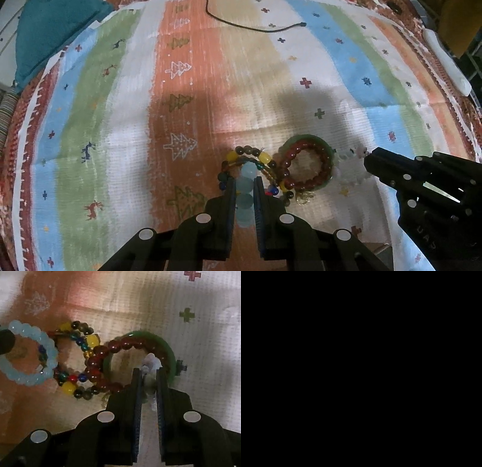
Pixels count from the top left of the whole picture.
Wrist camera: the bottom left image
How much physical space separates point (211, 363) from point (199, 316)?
5.1 cm

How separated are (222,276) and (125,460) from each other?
8.95 inches

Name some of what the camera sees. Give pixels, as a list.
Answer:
- white bead bracelet (151, 362)

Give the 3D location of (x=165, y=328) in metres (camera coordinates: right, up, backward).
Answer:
(0.046, 0.041, -0.213)

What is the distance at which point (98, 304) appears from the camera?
0.24 metres

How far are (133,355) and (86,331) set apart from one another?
0.06 meters

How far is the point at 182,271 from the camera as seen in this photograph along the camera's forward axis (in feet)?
0.74

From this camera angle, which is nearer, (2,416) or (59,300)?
(2,416)

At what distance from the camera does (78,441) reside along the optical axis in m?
0.07

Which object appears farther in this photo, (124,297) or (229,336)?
(124,297)

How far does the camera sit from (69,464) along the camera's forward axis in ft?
0.21

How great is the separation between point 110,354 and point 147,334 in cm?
4.2

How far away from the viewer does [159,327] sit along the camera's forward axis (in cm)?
21.5

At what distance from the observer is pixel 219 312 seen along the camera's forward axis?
20.0 cm

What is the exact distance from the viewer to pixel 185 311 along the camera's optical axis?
21.1cm

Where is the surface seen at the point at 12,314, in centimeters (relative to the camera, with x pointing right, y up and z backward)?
(-15.0, 6.6, -26.0)

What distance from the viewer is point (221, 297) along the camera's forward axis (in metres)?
0.20

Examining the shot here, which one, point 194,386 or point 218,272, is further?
point 218,272
